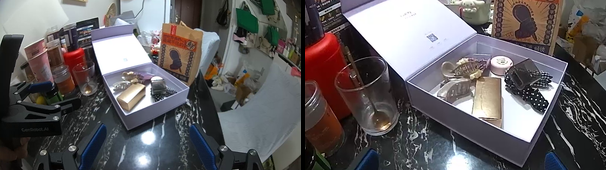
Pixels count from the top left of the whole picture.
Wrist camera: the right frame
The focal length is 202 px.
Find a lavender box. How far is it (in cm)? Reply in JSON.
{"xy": [522, 140], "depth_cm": 23.4}
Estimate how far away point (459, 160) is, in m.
0.280
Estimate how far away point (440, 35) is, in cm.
41.2
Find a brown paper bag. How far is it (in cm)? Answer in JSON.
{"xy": [528, 6], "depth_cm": 38.9}
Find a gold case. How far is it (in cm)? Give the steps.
Pixel: (487, 100)
Endpoints: (474, 98), (502, 102)
Size in the image = √((502 - 474)² + (102 - 98)²) = 28 px
True size ≈ 4.5 cm
Depth = focal length × true size / size in the image = 202 × 4.5 / 28 = 32.5 cm
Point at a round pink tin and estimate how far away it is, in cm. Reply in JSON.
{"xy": [500, 64], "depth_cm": 41.5}
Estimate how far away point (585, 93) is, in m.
0.375
